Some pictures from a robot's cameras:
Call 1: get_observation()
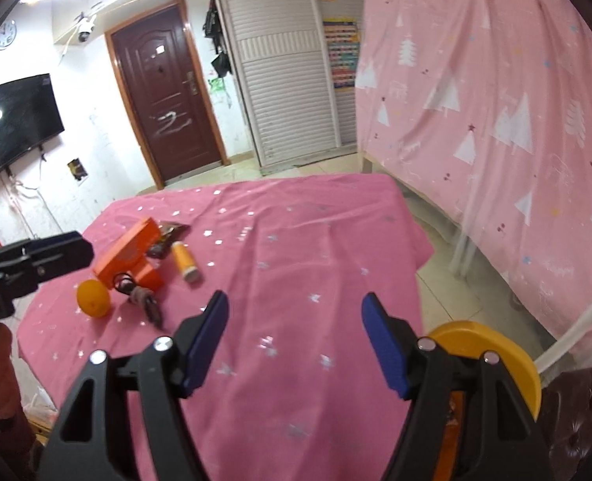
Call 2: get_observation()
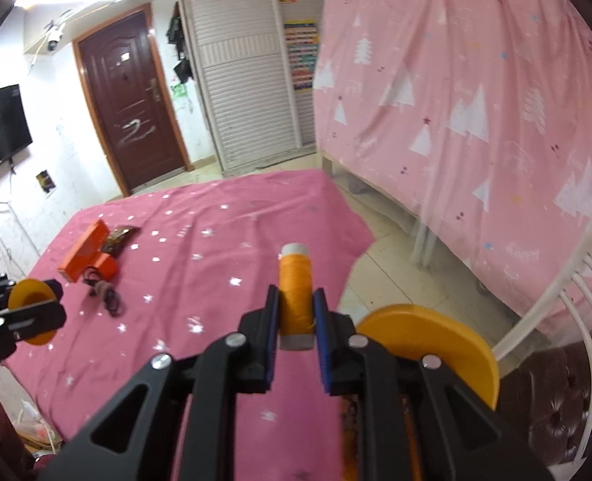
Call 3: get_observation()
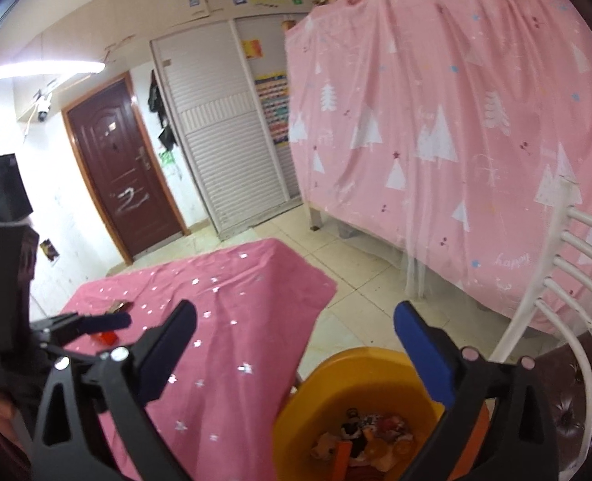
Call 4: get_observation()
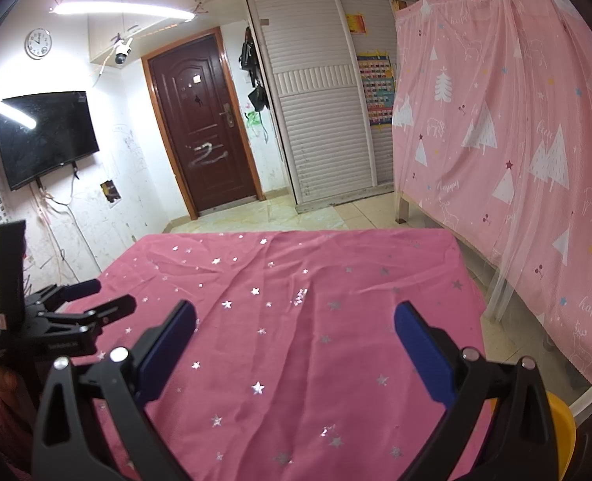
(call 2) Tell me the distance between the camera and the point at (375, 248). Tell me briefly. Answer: 48.0 inches, roughly.
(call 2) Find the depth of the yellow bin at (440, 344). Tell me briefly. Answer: 10.1 inches, roughly.
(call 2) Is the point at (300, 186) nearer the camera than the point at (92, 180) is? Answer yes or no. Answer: yes
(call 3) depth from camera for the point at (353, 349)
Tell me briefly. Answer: Somewhere near 11.5 inches.
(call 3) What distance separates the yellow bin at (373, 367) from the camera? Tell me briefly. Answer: Roughly 11.2 inches.
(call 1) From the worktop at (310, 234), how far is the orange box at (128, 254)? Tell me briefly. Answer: Roughly 7.6 inches.
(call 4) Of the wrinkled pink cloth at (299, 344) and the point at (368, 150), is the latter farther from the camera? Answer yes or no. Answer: yes
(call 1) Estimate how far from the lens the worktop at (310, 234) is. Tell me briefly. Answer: Its depth is about 9.4 inches.
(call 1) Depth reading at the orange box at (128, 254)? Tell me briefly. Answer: It's about 8.2 inches away.
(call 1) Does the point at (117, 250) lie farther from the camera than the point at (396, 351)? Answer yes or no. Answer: yes
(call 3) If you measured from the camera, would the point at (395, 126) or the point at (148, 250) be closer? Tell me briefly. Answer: Should be the point at (395, 126).
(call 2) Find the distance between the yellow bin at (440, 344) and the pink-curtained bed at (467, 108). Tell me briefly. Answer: About 33.7 inches.
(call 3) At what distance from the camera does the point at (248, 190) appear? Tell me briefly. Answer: Depth: 84.1 inches.
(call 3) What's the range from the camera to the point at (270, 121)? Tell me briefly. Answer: I'd estimate 79.3 inches.
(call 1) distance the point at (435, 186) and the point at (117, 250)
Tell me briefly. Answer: They're about 47.1 inches apart.
